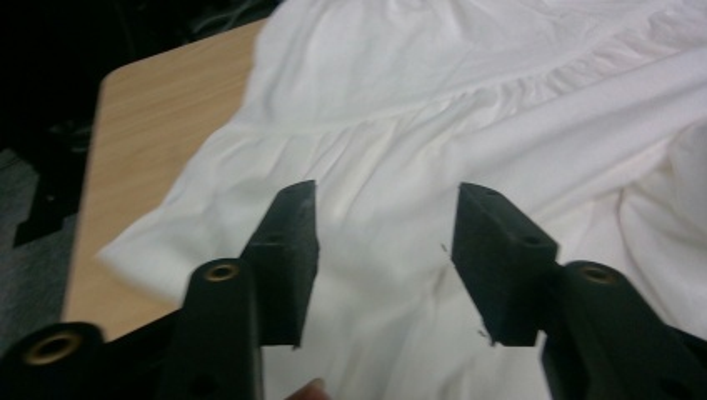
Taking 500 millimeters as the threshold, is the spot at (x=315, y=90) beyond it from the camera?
Nope.
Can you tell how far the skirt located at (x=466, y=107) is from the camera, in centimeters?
29.2
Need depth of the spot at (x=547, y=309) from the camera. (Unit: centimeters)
7.5
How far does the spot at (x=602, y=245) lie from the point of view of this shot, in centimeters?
20.9
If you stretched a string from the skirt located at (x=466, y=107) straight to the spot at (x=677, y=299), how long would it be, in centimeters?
18.2
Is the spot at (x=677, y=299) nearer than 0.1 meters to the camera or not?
Nope.
